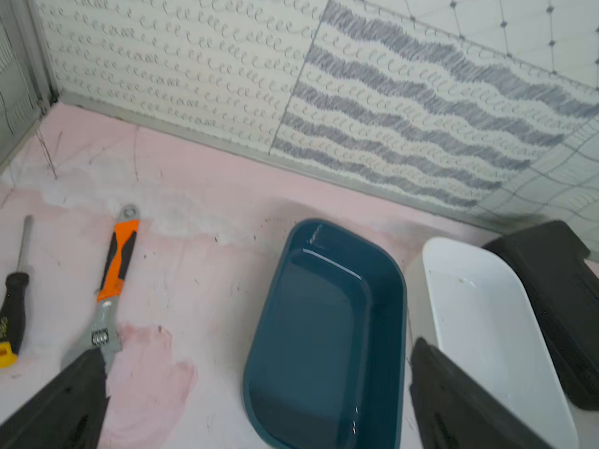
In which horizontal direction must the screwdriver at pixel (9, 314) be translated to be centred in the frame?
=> right
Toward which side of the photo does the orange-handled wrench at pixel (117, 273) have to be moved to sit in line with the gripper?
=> right
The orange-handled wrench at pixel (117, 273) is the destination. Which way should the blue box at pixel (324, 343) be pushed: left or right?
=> left
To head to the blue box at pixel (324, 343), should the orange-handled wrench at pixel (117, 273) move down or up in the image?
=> down
